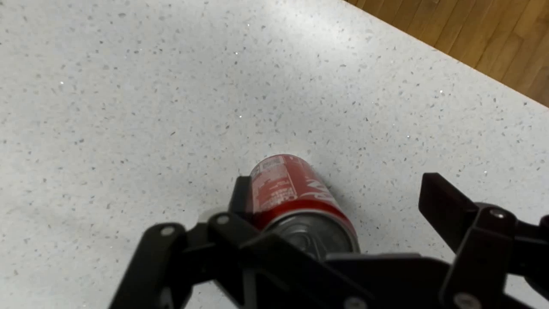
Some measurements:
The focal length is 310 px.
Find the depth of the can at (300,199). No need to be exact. ~6 inches
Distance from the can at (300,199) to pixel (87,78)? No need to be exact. ~7 inches
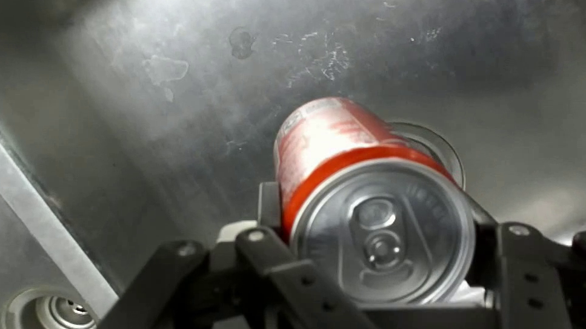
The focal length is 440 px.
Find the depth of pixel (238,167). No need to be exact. ~15 inches
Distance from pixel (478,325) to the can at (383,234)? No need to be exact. ~2 inches
